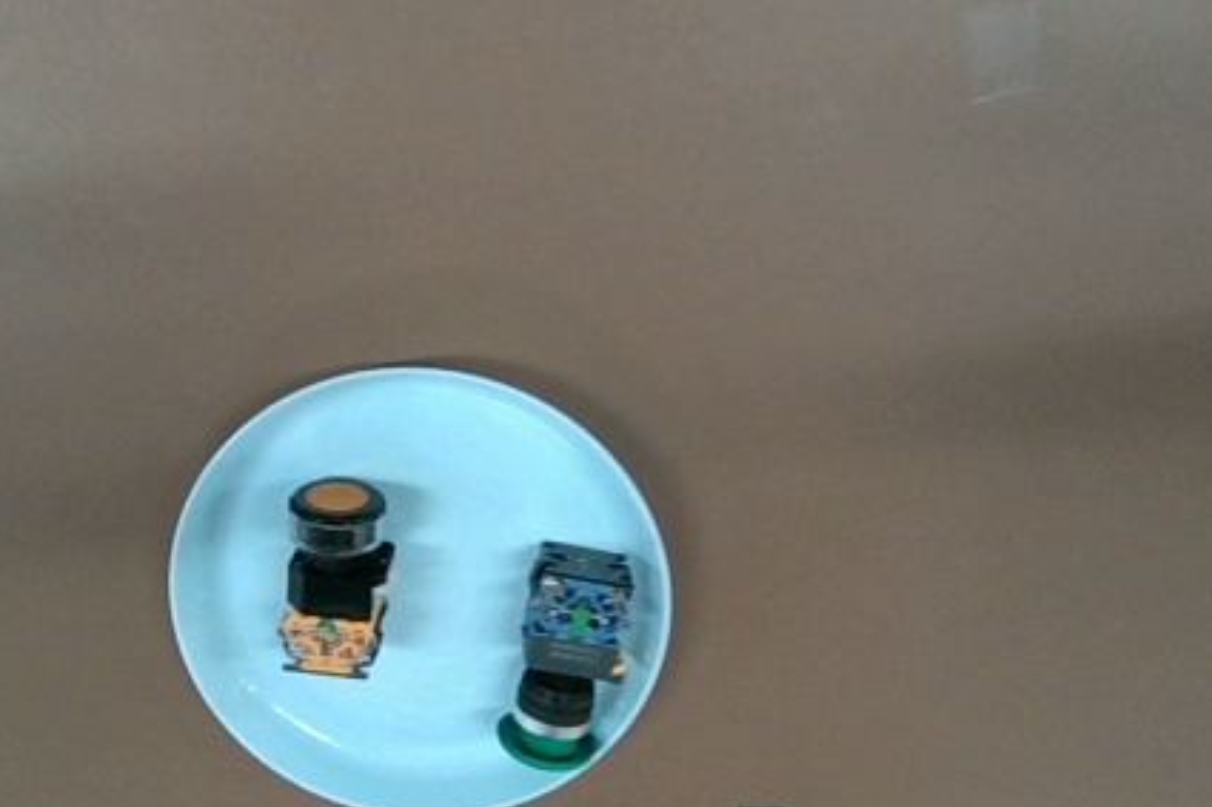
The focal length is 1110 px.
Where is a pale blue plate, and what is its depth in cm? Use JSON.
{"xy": [486, 474], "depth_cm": 40.7}
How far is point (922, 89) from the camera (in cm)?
35.9
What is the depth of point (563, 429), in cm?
39.1
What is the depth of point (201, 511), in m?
0.41
